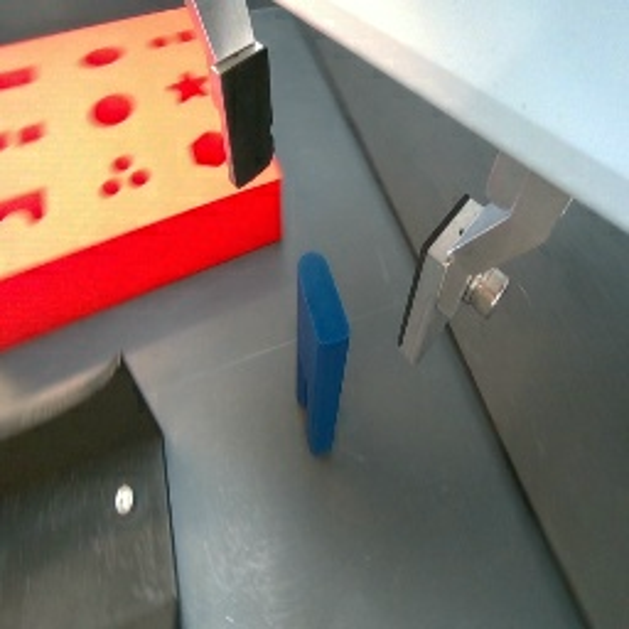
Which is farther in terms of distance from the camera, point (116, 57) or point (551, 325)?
point (116, 57)

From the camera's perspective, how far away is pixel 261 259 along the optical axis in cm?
31.4

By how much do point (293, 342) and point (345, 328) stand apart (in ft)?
0.388

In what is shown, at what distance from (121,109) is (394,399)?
29.1 centimetres

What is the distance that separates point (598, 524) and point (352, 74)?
13.84 inches

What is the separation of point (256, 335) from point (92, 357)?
0.383ft

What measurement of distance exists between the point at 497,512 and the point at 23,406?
1.014 ft

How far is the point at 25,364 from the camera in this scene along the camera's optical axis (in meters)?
0.266

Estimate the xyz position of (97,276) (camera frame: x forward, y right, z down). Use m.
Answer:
(0.267, -0.148, -0.020)

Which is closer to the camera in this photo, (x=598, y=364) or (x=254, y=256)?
(x=598, y=364)

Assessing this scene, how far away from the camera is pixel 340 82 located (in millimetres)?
410

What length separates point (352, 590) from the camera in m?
0.212

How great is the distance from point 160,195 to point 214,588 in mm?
195

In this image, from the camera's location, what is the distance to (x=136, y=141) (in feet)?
0.978

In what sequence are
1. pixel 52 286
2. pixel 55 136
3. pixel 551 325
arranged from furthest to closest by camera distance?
pixel 55 136 → pixel 52 286 → pixel 551 325

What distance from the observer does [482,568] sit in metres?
0.218

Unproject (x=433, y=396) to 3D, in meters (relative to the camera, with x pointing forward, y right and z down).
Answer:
(0.265, 0.087, 0.043)

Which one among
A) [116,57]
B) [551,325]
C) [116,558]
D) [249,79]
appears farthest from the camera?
[116,57]

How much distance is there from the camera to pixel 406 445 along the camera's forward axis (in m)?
0.249

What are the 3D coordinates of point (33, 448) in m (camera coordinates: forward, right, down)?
(0.200, -0.144, 0.053)

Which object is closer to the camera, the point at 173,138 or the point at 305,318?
the point at 305,318

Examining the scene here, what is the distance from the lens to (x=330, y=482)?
0.237 meters

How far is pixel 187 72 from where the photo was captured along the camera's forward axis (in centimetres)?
34.3
